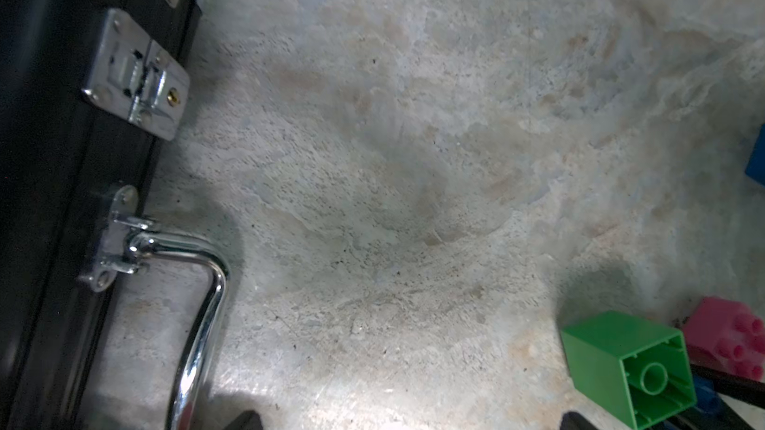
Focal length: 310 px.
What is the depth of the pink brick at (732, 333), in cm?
15.5
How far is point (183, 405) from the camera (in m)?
0.131
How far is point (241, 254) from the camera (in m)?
0.143
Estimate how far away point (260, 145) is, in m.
0.143
